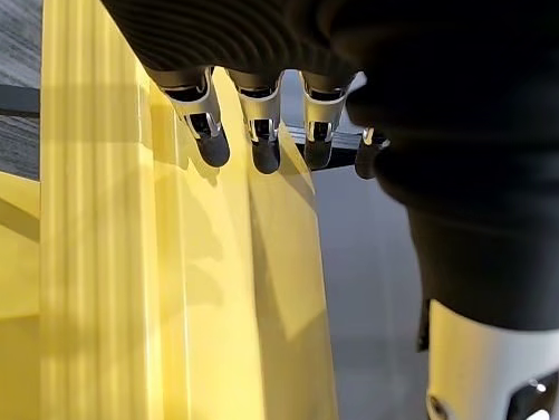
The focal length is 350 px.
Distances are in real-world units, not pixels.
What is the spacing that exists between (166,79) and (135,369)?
10.3 cm

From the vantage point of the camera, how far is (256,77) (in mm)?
110

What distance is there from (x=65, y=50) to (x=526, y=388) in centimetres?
17.8

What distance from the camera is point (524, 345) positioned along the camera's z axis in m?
0.058

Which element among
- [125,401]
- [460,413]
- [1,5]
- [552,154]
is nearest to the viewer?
[552,154]

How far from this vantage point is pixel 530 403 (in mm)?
64

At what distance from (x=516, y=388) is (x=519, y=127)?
4.7 centimetres

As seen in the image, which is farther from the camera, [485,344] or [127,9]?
[127,9]

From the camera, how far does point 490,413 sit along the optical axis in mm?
65

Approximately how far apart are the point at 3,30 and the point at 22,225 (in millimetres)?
533

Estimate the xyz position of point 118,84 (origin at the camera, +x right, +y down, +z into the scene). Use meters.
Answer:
(-0.060, -0.047, 0.139)

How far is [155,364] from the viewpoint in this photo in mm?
132

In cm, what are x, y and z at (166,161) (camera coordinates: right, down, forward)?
(-4.9, -2.1, 15.7)

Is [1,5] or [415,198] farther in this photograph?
[1,5]

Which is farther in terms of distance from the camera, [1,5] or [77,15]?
[1,5]

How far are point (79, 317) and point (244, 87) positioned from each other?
0.106 m

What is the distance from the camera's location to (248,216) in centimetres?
24.2

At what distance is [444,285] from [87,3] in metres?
0.162

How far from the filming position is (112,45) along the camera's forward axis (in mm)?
140

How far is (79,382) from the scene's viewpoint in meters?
0.129

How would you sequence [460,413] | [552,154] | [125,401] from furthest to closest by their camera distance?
1. [125,401]
2. [460,413]
3. [552,154]

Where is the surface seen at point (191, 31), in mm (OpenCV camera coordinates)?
(-20, -40, 84)

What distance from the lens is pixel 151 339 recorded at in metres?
0.134
